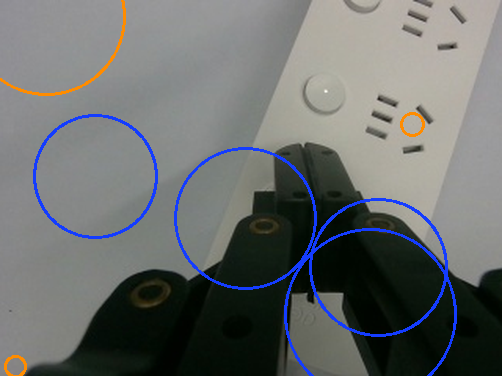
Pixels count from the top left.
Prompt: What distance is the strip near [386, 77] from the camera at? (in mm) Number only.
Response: 124

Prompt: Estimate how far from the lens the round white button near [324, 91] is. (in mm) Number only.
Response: 121

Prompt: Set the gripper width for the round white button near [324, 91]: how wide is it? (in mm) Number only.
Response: 15

